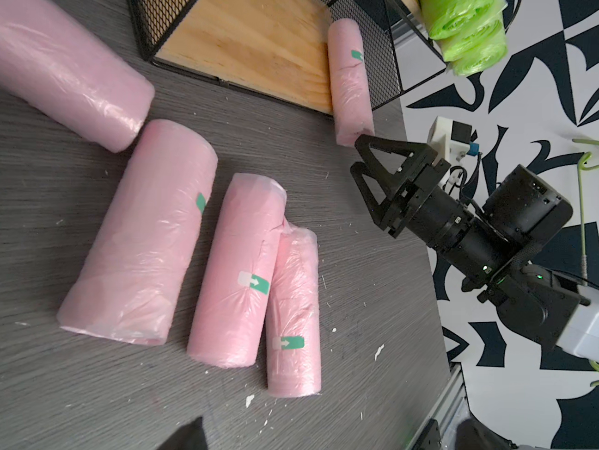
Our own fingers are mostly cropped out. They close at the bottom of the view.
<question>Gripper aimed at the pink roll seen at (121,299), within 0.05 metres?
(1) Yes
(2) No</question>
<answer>2</answer>
